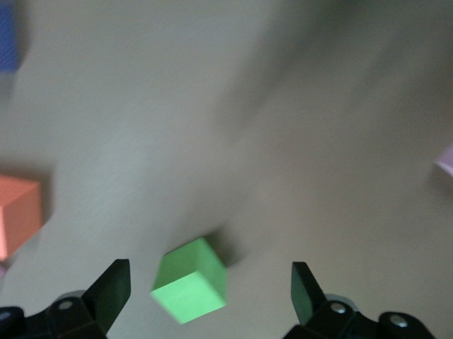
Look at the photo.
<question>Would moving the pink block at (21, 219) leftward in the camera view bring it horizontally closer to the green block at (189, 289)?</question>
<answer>no</answer>
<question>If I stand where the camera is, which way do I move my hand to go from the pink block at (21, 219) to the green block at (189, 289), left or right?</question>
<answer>right</answer>
